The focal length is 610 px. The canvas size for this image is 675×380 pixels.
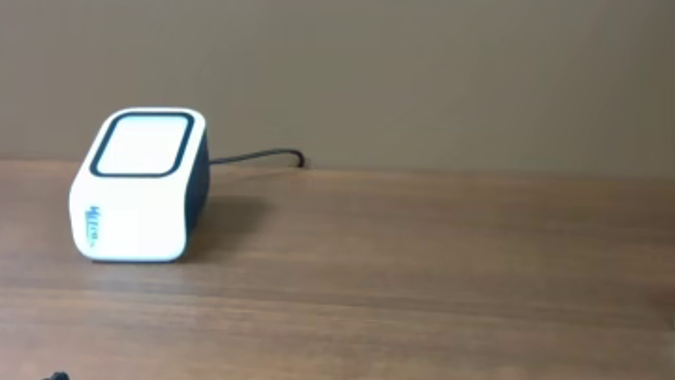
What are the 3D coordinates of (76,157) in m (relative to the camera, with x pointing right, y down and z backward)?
(-0.281, -0.036, -0.676)

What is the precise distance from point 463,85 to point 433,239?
169 mm

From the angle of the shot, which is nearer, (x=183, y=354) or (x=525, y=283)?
(x=183, y=354)

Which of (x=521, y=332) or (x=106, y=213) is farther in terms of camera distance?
(x=106, y=213)

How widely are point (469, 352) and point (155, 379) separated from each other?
7.55 inches

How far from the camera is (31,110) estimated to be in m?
0.657

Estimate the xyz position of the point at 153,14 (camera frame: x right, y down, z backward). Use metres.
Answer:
(-0.175, -0.169, -0.593)

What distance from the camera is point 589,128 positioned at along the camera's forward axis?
58.6cm

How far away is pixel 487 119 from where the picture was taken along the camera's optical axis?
1.958ft

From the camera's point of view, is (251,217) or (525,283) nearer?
(525,283)

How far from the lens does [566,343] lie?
1.257ft

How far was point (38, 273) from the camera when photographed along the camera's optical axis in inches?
18.74

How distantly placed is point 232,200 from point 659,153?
0.421 metres

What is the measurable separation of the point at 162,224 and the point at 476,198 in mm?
283

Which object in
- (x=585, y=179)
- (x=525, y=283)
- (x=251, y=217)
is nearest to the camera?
(x=525, y=283)

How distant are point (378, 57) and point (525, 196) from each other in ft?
0.633

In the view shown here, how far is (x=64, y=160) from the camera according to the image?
673 mm

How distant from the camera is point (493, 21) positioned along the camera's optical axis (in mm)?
553

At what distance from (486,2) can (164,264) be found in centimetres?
35.9

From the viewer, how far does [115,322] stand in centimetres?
42.0

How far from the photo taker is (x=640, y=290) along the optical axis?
43.0cm

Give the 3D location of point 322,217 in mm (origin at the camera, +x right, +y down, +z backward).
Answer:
(-12, 24, -544)

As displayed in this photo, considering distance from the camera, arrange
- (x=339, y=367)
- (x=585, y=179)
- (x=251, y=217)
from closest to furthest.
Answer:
(x=339, y=367) → (x=251, y=217) → (x=585, y=179)
